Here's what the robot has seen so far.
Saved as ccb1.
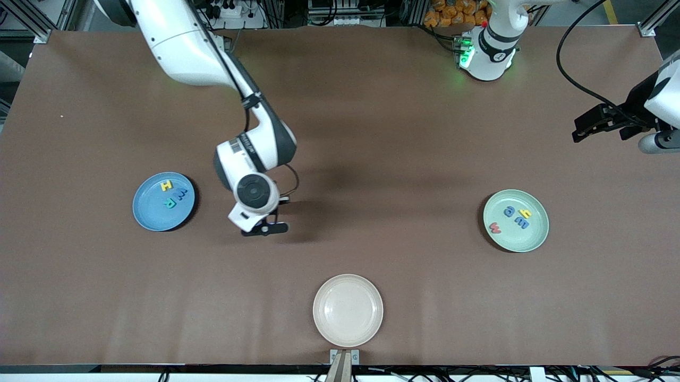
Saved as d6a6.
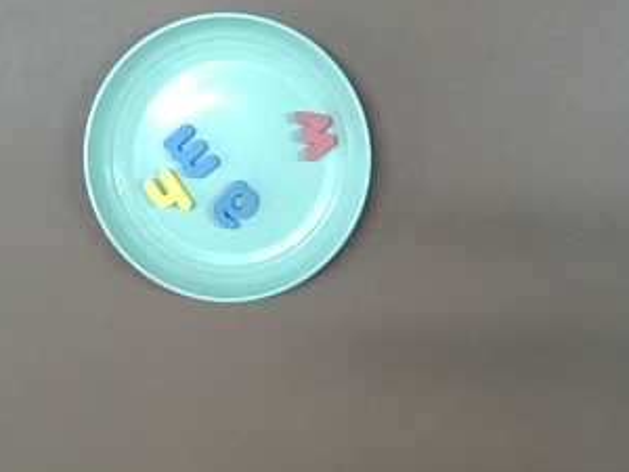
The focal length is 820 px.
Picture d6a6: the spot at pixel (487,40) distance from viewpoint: 58 cm
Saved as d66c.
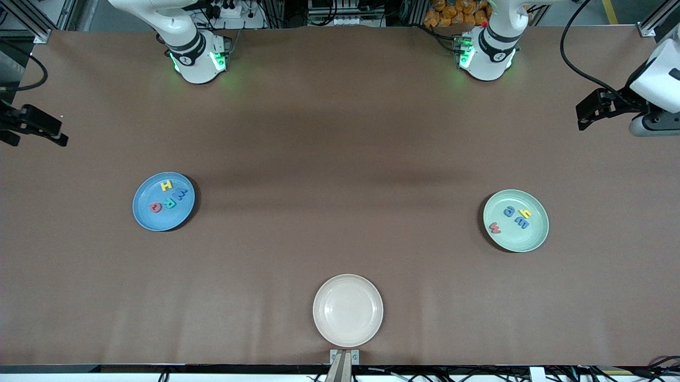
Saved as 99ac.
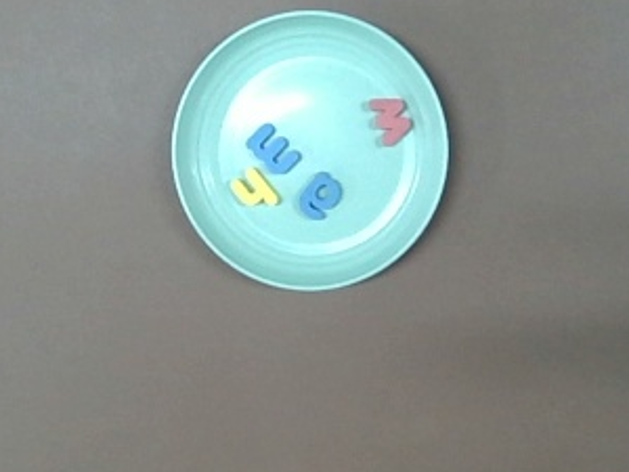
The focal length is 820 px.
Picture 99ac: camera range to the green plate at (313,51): 59 cm
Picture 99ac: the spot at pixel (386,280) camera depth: 62 cm
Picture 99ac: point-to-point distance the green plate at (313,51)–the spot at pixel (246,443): 31 cm
